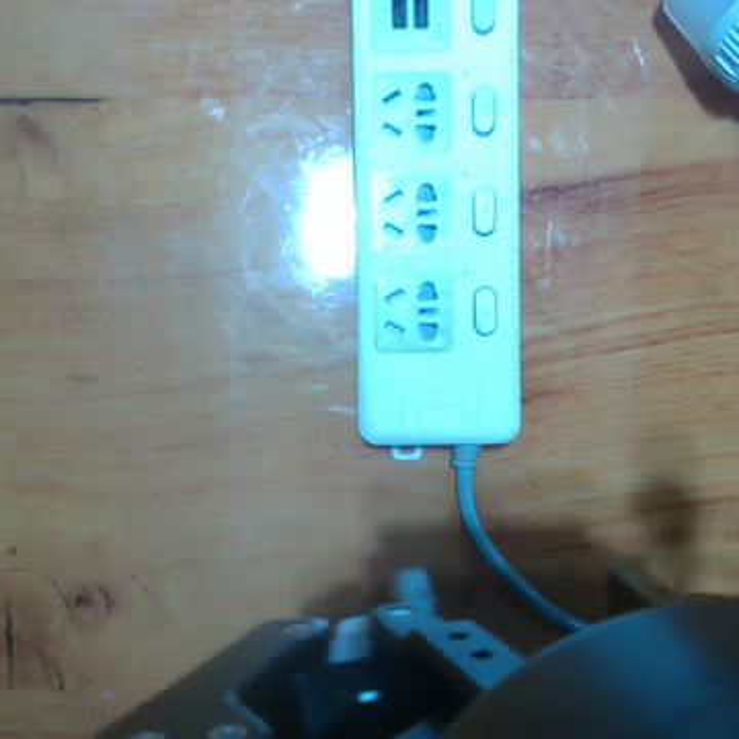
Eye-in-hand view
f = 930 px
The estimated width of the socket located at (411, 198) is 3.1 centimeters.
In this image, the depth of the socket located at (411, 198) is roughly 39.3 centimeters.
